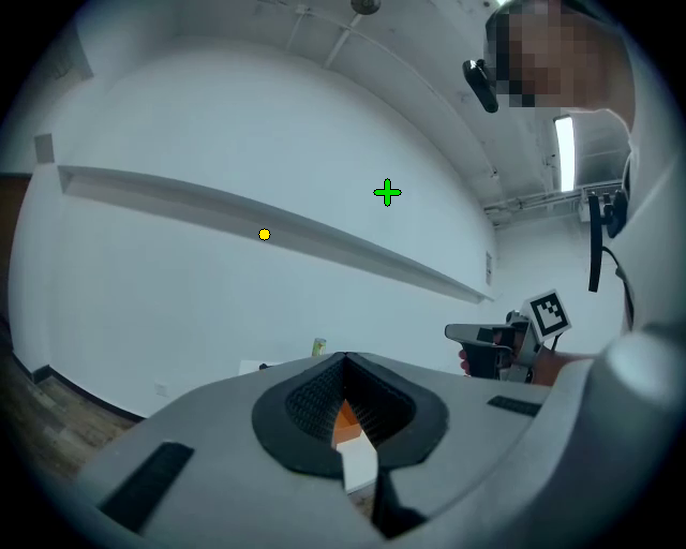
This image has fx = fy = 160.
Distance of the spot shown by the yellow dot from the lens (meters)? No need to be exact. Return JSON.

{"value_m": 0.85}

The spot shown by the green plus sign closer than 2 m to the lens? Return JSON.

{"value": true}

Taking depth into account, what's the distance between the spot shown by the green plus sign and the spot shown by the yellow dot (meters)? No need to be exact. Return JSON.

{"value_m": 0.89}

